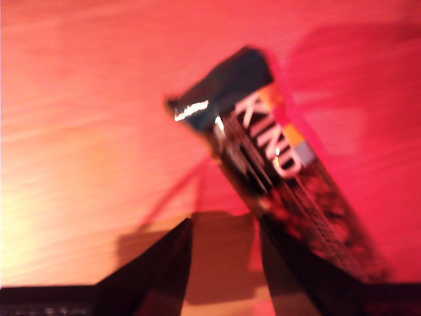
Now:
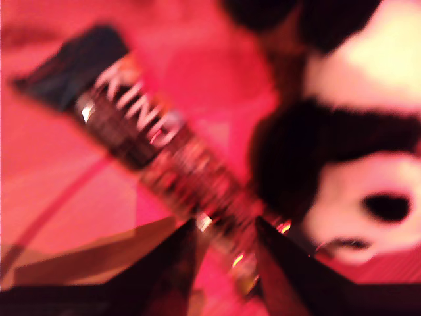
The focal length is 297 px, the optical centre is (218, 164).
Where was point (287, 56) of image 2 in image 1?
out of view
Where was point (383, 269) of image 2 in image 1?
out of view
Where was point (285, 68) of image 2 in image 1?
out of view
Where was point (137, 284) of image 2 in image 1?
on the gripper
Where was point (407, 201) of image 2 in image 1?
out of view
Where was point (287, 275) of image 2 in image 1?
on the gripper
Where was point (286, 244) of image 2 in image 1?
on the gripper
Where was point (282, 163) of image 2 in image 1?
out of view
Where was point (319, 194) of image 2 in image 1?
out of view
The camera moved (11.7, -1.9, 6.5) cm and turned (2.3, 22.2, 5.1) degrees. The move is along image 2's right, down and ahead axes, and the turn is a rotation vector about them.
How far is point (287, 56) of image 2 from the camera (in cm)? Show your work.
In image 1: out of view, so can't triangulate
Estimated depth ≈ 18.7 cm
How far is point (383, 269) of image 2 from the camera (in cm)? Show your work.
In image 1: out of view, so can't triangulate
Estimated depth ≈ 22.1 cm
